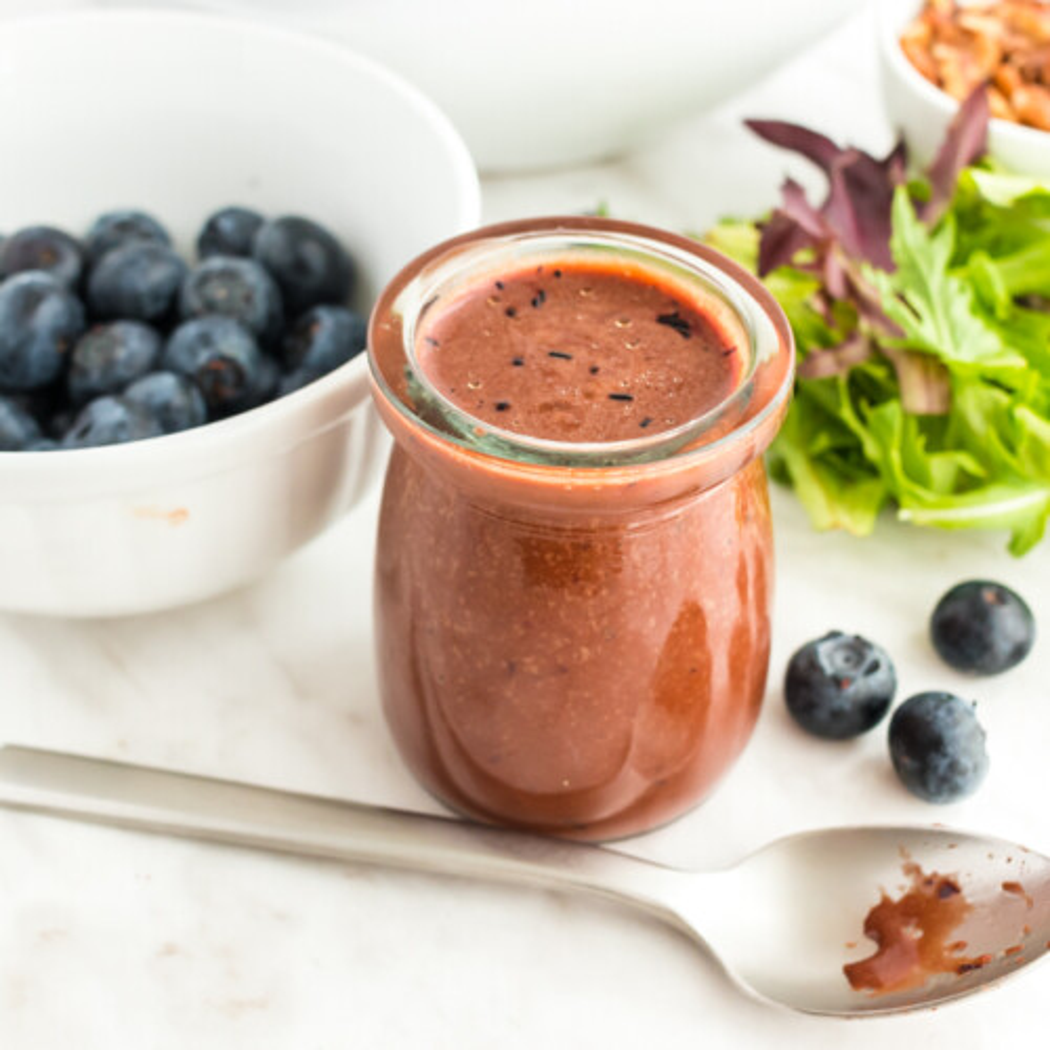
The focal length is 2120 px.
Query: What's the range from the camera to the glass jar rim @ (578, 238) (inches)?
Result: 11.6 in
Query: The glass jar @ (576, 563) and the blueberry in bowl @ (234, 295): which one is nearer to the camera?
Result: the glass jar
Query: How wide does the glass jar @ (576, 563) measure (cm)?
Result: 5.2 cm
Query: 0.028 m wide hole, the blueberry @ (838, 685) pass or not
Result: yes
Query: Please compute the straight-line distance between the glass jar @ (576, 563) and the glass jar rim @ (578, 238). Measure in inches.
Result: 1.9 in
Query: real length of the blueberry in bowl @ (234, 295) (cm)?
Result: 1.7 cm
